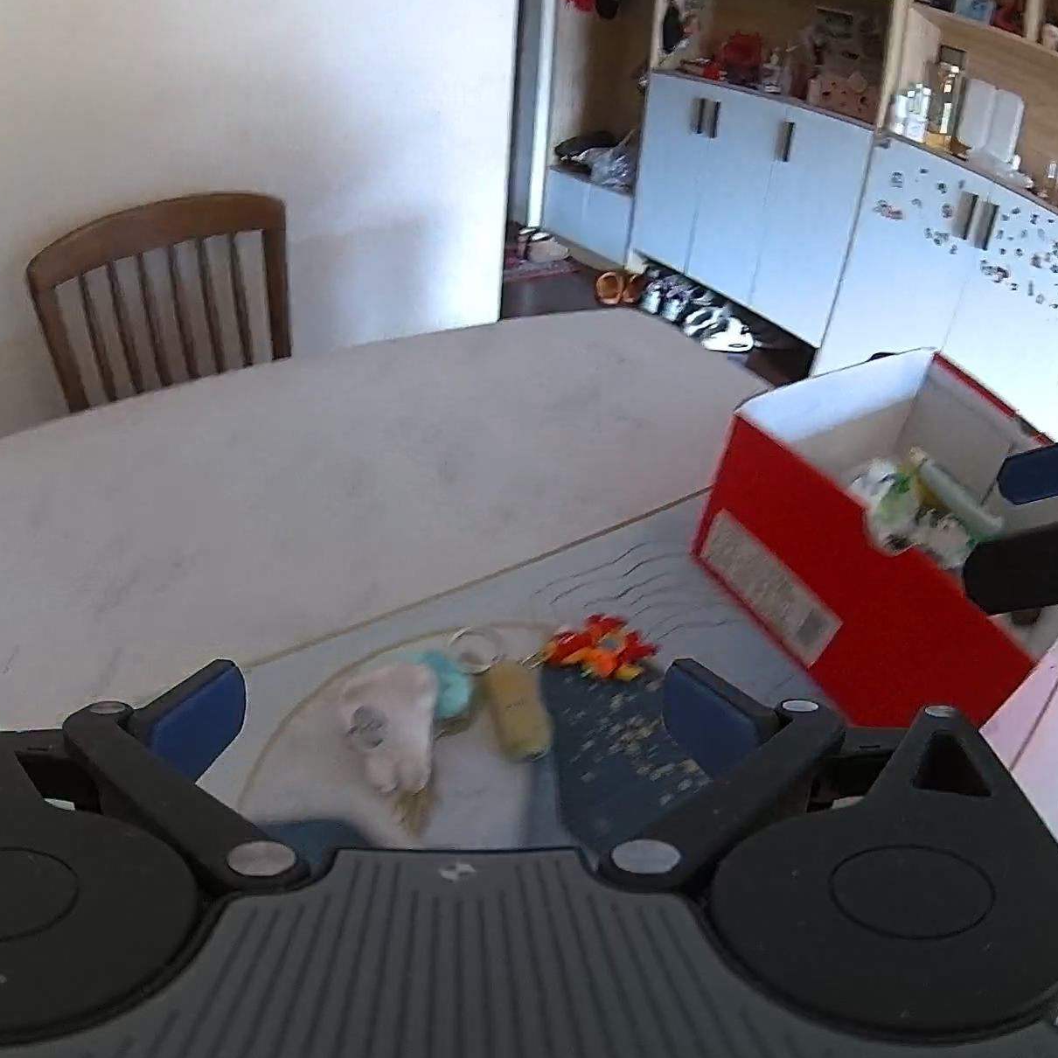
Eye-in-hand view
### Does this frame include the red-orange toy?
Yep.

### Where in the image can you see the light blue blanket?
This photo doesn't show any light blue blanket.

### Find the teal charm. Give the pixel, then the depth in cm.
448,675, 29.7 centimetres

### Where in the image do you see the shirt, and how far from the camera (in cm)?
I'd need a view that shows the shirt, and this one doesn't.

